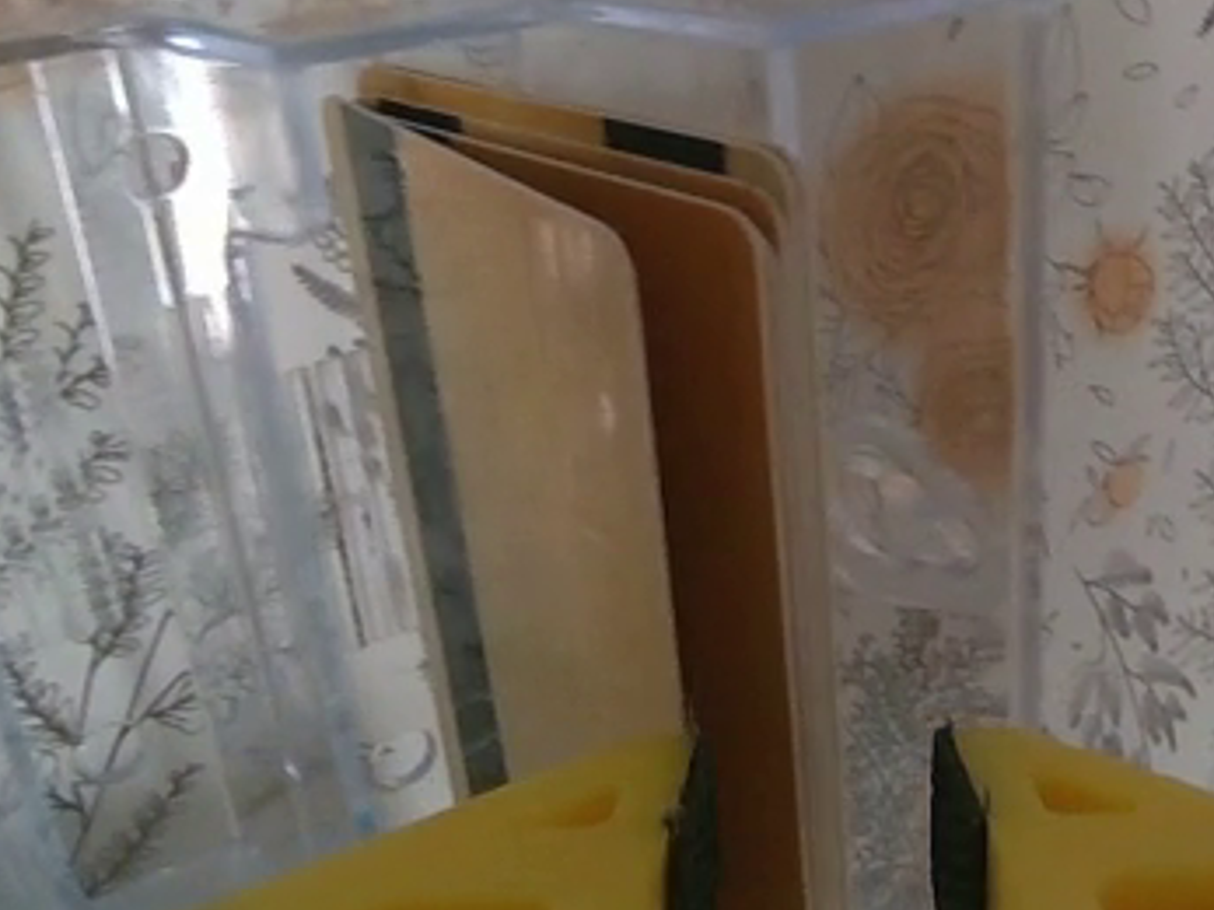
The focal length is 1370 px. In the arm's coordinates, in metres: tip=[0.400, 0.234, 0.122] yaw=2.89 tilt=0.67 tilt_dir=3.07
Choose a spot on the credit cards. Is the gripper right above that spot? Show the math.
Credit cards: pixel (540, 449)
Where the gripper would land: (741, 720)
Gap right in the picture: about -0.005 m
Gap up in the picture: about 0.017 m
Picture right, in the arm's axes = (cos(yaw), sin(yaw)) = (cos(2.89), sin(2.89)) = (-0.969, 0.249)
Picture up, in the arm's axes = (-sin(yaw), cos(yaw)) = (-0.249, -0.969)
Move = gap right * picture right + gap up * picture up = -0.005 * (-0.969, 0.249) + 0.017 * (-0.249, -0.969) = (0.001, -0.018) m
Target = tip + move = (0.400, 0.234) + (0.001, -0.018) = (0.401, 0.216) m
Distance to move = sqrt(0.001^2 + (-0.018)^2) = 0.018 m
Lined up (within 0.02 m)? 0.018 < 0.02, so yes
